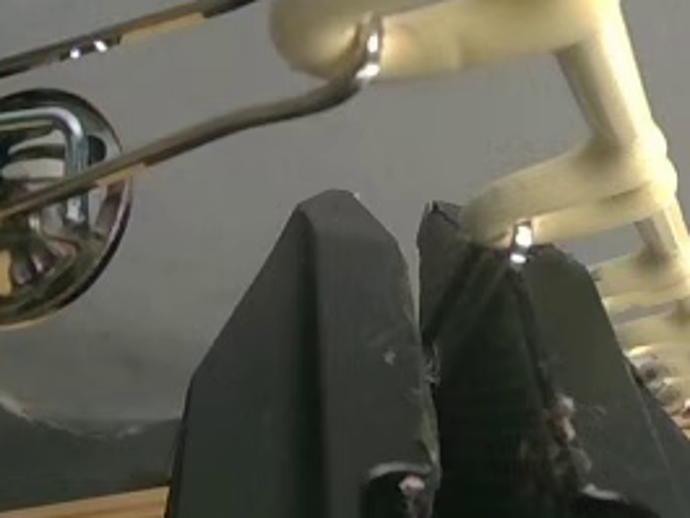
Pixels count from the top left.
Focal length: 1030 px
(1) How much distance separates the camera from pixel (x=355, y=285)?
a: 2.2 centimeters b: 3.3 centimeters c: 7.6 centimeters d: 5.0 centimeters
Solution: c: 7.6 centimeters
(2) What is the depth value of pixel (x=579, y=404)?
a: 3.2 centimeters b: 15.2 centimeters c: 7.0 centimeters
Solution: c: 7.0 centimeters
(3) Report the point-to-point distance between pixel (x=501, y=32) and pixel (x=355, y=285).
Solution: 2.3 centimeters
